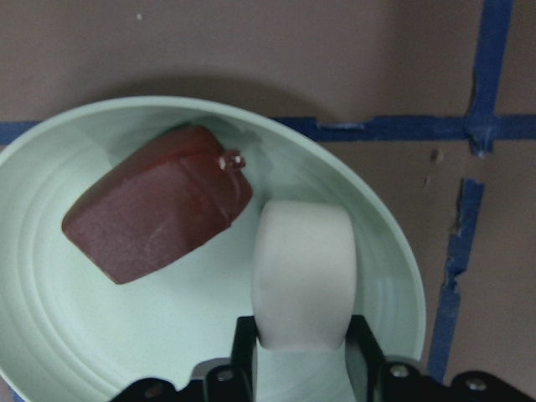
(1) need width of the glossy reddish-brown bun at x=158, y=214
Answer in centimeters. Format: JSON
Solution: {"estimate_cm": 3.8}
(2) Taking depth into account, what's the distance between the white rounded bun at x=303, y=260 and the pale green plate at x=397, y=281? Answer in centimeters. Format: JSON
Solution: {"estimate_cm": 4.7}
(3) Estimate the physical length of the glossy reddish-brown bun at x=158, y=214 from the picture. Answer in centimeters. Format: JSON
Solution: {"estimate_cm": 6.2}
(4) Estimate how far from the lens the white rounded bun at x=303, y=260 is. Answer in centimeters. Format: JSON
Solution: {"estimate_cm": 13.3}
